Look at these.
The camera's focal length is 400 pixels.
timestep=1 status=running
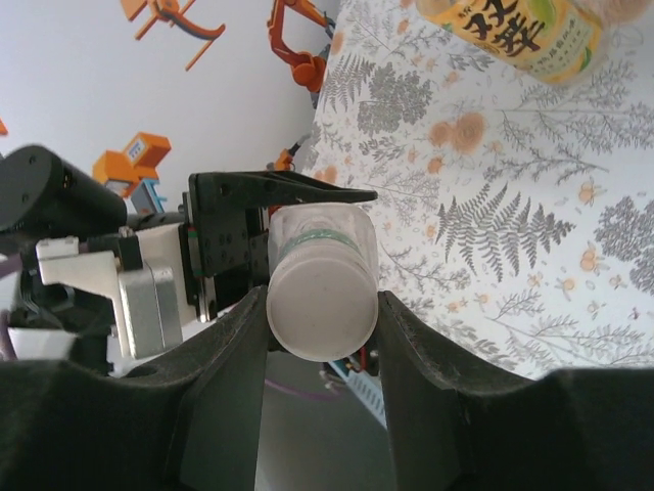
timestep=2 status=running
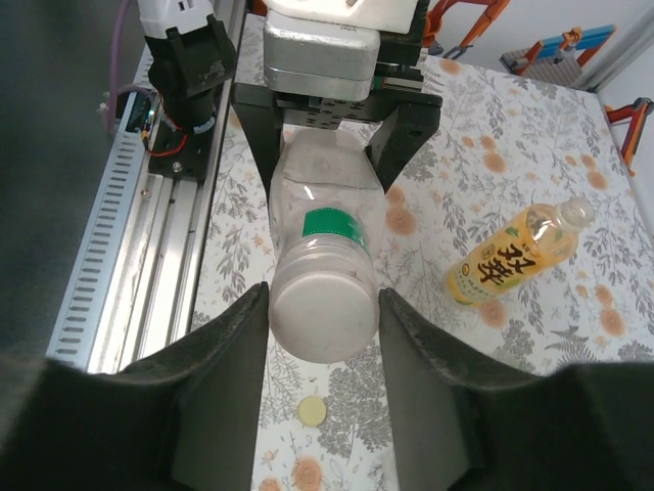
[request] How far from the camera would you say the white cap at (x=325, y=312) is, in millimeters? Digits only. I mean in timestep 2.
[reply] 137
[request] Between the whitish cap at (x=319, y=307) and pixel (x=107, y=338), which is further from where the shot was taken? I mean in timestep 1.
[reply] pixel (x=107, y=338)
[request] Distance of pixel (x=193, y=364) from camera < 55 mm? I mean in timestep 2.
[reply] no
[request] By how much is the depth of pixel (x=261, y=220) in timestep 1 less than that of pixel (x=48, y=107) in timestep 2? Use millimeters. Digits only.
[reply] 225
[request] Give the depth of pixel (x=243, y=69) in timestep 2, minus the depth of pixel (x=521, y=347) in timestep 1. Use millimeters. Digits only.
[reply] 238
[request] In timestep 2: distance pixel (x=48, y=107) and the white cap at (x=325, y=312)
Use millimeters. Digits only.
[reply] 556
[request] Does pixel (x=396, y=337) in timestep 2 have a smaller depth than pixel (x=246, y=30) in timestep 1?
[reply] yes
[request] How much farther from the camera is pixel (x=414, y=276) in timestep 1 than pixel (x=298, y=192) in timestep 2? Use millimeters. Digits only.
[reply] 323
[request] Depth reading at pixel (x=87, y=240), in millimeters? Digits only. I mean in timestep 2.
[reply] 452
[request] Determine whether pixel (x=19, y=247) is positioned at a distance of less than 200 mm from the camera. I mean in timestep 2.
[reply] no
